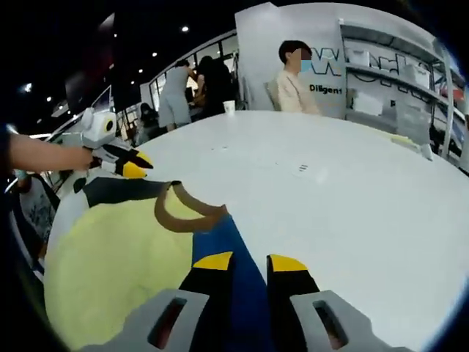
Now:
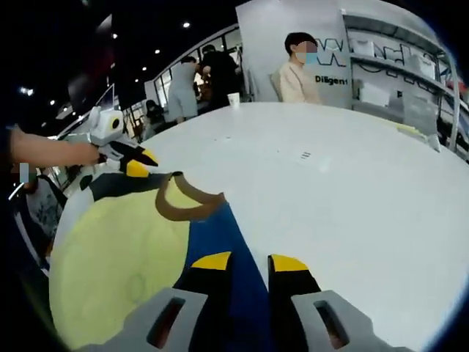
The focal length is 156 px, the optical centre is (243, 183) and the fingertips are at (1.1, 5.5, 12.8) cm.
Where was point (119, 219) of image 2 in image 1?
[116, 226]
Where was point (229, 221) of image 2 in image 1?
[232, 233]
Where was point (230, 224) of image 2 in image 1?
[233, 236]
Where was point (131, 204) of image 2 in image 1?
[129, 211]
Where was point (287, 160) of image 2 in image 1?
[285, 171]
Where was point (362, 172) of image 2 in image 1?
[357, 184]
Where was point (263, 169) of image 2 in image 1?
[262, 180]
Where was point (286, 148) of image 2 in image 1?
[284, 158]
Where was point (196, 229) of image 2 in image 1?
[200, 241]
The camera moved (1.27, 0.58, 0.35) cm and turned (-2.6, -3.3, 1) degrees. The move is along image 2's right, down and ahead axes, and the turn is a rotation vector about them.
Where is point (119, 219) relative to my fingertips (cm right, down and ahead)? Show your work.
In image 1: (116, 226)
Lens distortion: too large to triangulate
Depth by eye: about 18.6 cm
Right of the camera: about -19.8 cm
Down from the camera: about 5.8 cm
Offset = (right, down, depth) - fingertips = (-19.8, 5.8, 18.6) - (1.1, 5.5, 12.8) = (-20.9, 0.3, 5.8) cm
Is that point where the fingertips would close? no
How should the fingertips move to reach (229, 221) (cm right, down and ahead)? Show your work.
In image 1: (232, 233)
Lens distortion: small
With the camera's turn undone = (232, 233) rotated by (2.6, 3.3, -1) degrees = (242, 225)
Disparity in x = 242 - 229 = 13 px
Pixels from centre = 242 - 243 = -1 px
Depth = (focal length * move right - pixels from centre * move ahead) / disparity = (156 * 1.27 - (-1) * 0.35) / 13 = (198.12 - (-0.35)) / 13 = 198.47 / 13 = 15.3 cm
Right of the camera = (x - centre x) * depth / focal length = (229 - 243) * 15.3 / 156 = -1.4 cm
Down from the camera = (y - centre y) * depth / focal length = (221 - 183) * 15.3 / 156 = 3.7 cm
Offset = (right, down, depth) - fingertips = (-1.4, 3.7, 15.3) - (1.1, 5.5, 12.8) = (-2.5, -1.8, 2.5) cm
Is that point where the fingertips would close? no
